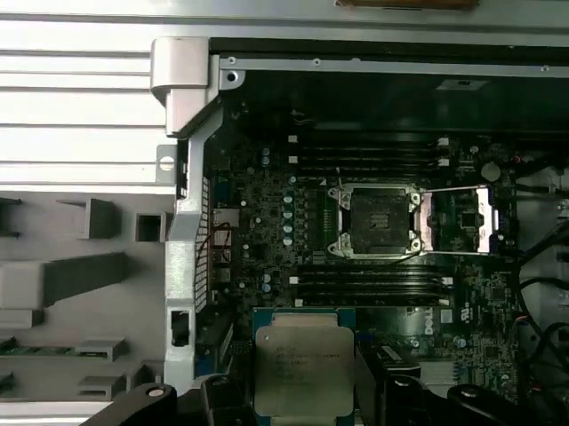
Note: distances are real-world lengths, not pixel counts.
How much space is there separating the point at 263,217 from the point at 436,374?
0.233m

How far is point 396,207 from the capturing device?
0.352 meters

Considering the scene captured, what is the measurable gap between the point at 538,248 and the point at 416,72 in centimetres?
22.3

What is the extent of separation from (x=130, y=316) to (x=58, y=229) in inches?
4.56

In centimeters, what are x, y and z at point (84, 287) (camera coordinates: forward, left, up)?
(27.7, 15.8, -5.7)

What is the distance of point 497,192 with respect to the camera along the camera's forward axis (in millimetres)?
359

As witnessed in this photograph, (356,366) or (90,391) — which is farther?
(90,391)

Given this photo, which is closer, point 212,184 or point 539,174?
point 212,184

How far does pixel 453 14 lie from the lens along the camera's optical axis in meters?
0.389

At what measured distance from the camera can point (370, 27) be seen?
386 millimetres

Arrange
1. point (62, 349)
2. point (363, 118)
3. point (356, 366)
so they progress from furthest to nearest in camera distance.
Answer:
point (62, 349), point (363, 118), point (356, 366)

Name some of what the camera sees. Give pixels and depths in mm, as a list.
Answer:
- cpu (302, 364): 150 mm

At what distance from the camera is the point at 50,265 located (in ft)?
0.744

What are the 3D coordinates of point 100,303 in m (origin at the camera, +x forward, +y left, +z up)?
(0.355, 0.185, -0.088)

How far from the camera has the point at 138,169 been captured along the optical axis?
0.370m

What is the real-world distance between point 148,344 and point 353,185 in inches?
10.29

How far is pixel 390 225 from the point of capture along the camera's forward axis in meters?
0.351

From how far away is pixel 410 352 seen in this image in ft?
1.145
